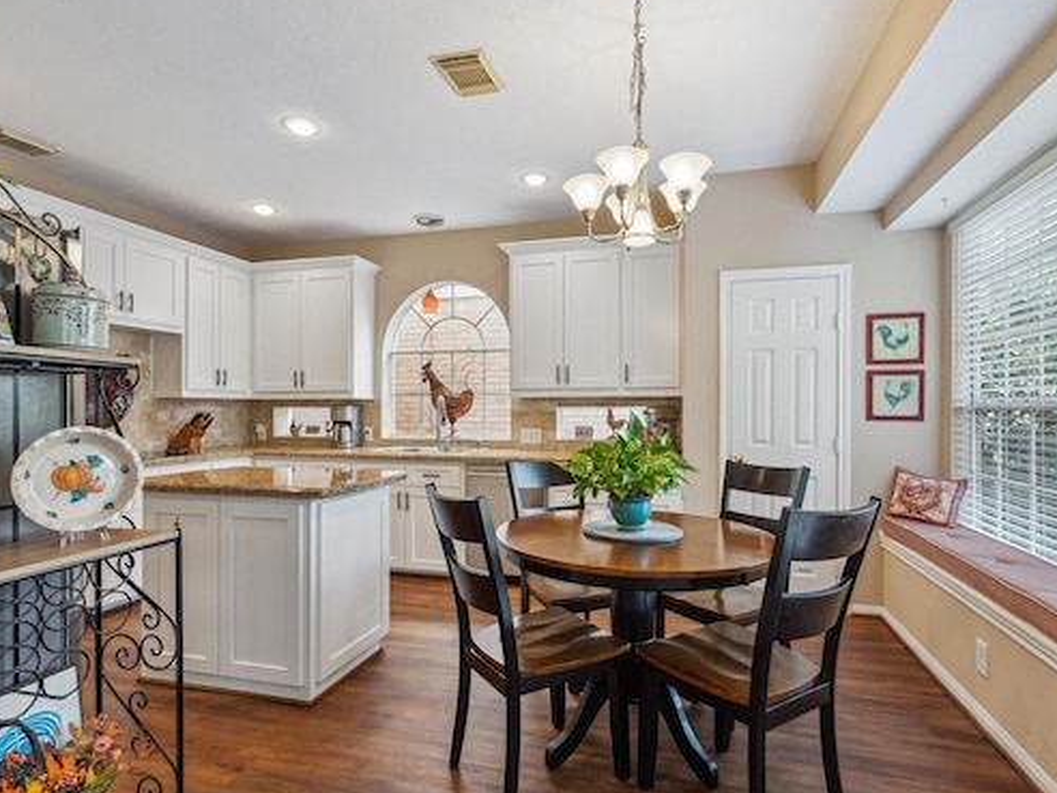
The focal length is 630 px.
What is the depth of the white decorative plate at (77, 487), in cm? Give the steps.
Endpoints: (10, 480), (143, 480)
Actual span ≈ 32.5 cm
Span in the image = 143 − 10 = 133 px
Depth = focal length × actual span ÷ span in the image = 630 × 32.5 ÷ 133 = 153.9 cm
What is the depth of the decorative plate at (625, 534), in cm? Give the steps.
Endpoints: (582, 529), (683, 534)
Actual span ≈ 36.2 cm
Span in the image = √((683 − 582)² + (534 − 529)²) = 101 px
Depth = focal length × actual span ÷ span in the image = 630 × 36.2 ÷ 101 = 225.8 cm
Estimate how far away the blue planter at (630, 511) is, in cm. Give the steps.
Endpoints: (609, 509), (651, 509)
Actual span ≈ 15.5 cm
Span in the image = 651 − 609 = 42 px
Depth = focal length × actual span ÷ span in the image = 630 × 15.5 ÷ 42 = 232.5 cm
